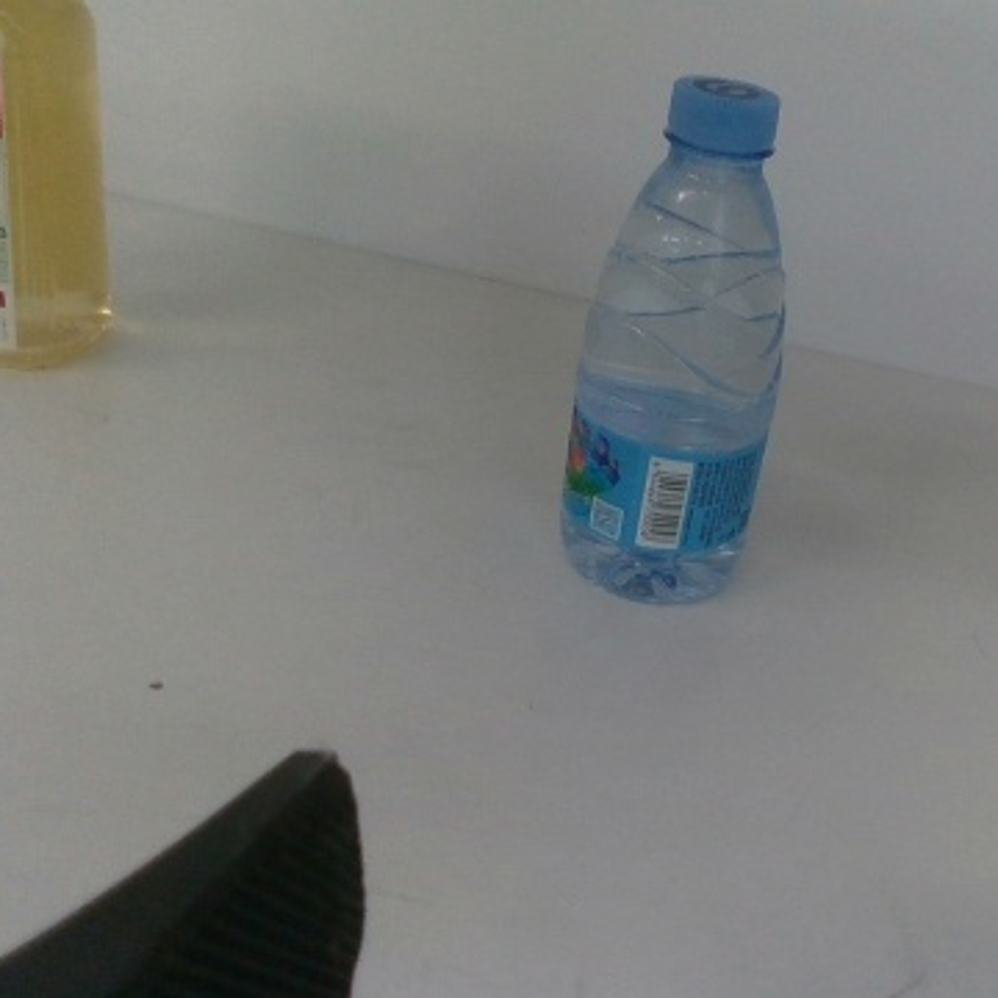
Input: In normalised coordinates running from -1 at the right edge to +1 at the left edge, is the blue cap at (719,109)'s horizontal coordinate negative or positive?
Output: negative
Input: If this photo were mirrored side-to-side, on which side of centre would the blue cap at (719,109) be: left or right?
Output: left
